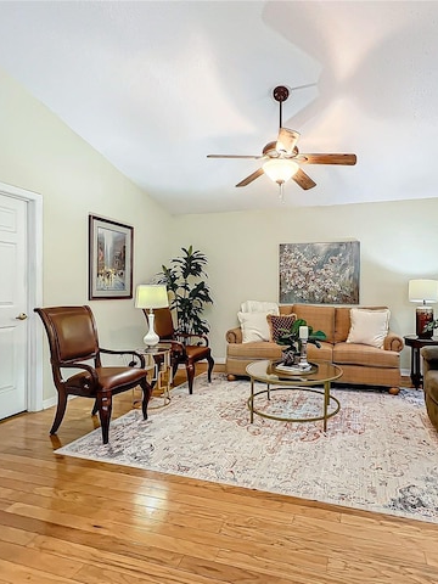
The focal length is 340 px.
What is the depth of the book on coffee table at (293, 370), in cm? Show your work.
Edge pixels: (274, 369), (311, 370)
Actual size ~ 33.2 cm
Size in pixels = sqrt((311 - 274)**2 + (370 - 369)**2) = 37 px
Distance from the camera = focal length * actual size / size in pixels = 340 * 33.2 / 37 = 305.1 cm
